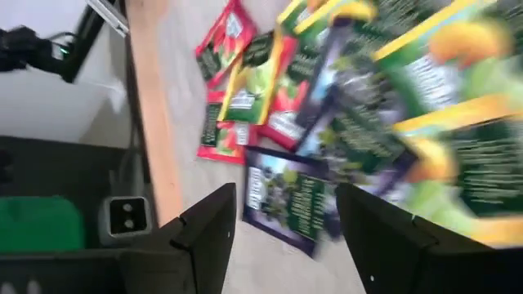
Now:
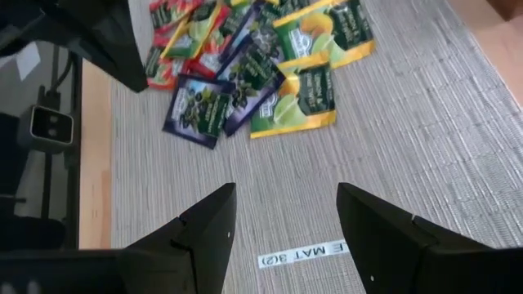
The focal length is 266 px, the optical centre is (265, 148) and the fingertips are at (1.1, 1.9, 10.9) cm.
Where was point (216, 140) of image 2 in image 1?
[315, 245]
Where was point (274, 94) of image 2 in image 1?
[404, 180]
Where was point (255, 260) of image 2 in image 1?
out of view
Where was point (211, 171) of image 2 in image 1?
[317, 287]
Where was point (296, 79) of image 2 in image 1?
[439, 151]
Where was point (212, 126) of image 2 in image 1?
[308, 225]
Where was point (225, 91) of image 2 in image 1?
[316, 174]
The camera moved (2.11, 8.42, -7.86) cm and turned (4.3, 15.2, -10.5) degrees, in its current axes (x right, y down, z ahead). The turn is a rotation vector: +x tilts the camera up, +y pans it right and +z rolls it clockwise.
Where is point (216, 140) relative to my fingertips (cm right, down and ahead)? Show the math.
In image 1: (315, 245)
Lens distortion: small
Corrected for the turn = (315, 245) rotated by (-4.3, -15.2, 10.5) degrees = (224, 269)
Shift in y = 269 − 140 = 129 px
Pixels from centre = 269 − 148 = 121 px
Depth = (focal length × move down − pixels from centre × move ahead) / shift = (266 × 8.42 − 121 × (-7.86)) / 129 = (2239.72 − (-951.06)) / 129 = 3190.78 / 129 = 24.7 cm
Right of the camera = (x − centre x) × depth / focal length = (216 − 265) × 24.7 / 266 = -4.5 cm
Down from the camera = (y − centre y) × depth / focal length = (140 − 148) × 24.7 / 266 = -0.7 cm
Offset = (right, down, depth) − fingertips = (-4.5, -0.7, 24.7) − (1.1, 1.9, 10.9) = (-5.6, -2.6, 13.8) cm
Between the fingers? no
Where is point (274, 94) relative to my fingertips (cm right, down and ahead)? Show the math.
In image 1: (404, 180)
Lens distortion: small
Corrected for the turn = (404, 180) rotated by (-4.3, -15.2, 10.5) degrees = (316, 214)
Shift in y = 214 − 94 = 120 px
Pixels from centre = 214 − 148 = 66 px
Depth = (focal length × move down − pixels from centre × move ahead) / shift = (266 × 8.42 − 66 × (-7.86)) / 120 = (2239.72 − (-518.76)) / 120 = 2758.48 / 120 = 23.0 cm
Right of the camera = (x − centre x) × depth / focal length = (274 − 265) × 23.0 / 266 = 0.8 cm
Down from the camera = (y − centre y) × depth / focal length = (94 − 148) × 23.0 / 266 = -4.7 cm
Offset = (right, down, depth) − fingertips = (0.8, -4.7, 23.0) − (1.1, 1.9, 10.9) = (-0.3, -6.6, 12.1) cm
Between the fingers? no
